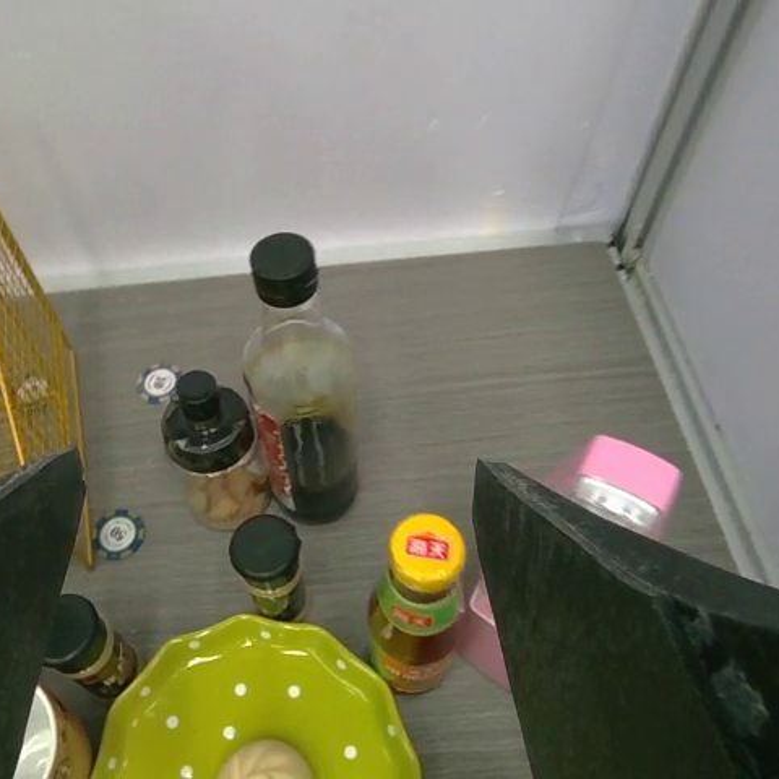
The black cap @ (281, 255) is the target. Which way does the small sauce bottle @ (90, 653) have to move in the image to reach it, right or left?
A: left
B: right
B
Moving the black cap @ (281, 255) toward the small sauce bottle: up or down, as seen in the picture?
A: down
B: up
A
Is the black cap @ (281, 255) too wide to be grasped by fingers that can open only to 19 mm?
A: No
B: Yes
B
